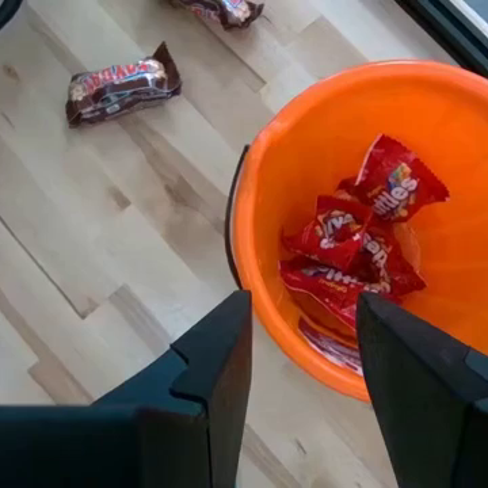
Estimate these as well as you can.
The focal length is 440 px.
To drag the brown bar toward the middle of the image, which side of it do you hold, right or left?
Right.
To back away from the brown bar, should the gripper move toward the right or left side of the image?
Right.
